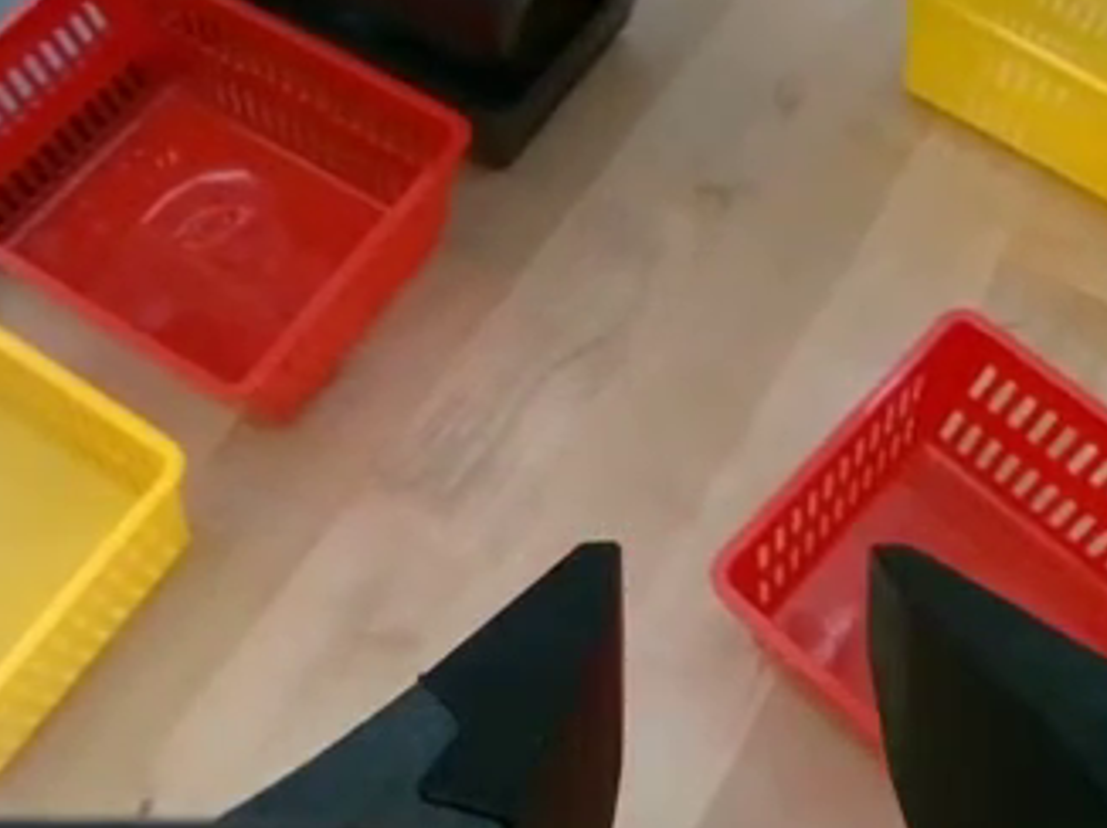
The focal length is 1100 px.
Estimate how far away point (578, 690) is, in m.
0.076
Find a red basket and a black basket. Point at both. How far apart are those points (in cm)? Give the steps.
Red basket: pixel (185, 167), depth: about 38.2 cm
Black basket: pixel (511, 93), depth: about 36.1 cm
Difference in the image plane: about 11.8 cm
Depth difference = 38.2 - 36.1 = 2.1 cm
Total distance = sqrt(difference in the image plane^2 + depth difference^2) = sqrt(11.8^2 + 2.1^2) = 12.0 cm
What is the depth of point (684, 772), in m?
0.309
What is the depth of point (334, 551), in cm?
33.2
